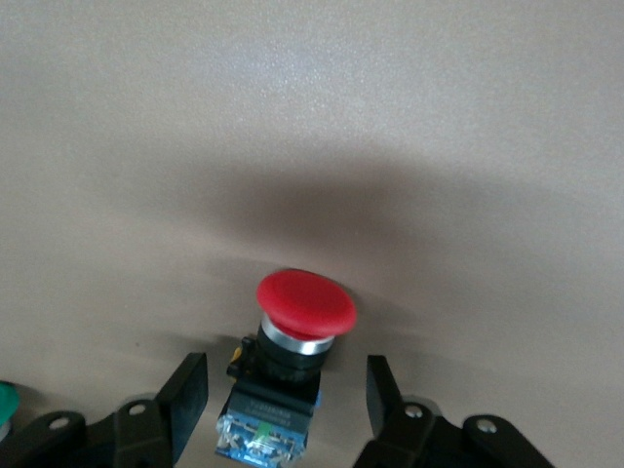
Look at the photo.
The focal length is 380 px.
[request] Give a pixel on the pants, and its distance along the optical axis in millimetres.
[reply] no pants in view
[request] Find the red button and give the pixel.
[reply] (305,302)
[request] Estimate the distance from the camera to point (505,176). Give it in millimetres. Just the number.
[reply] 145
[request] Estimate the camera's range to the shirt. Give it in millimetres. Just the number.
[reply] not in frame
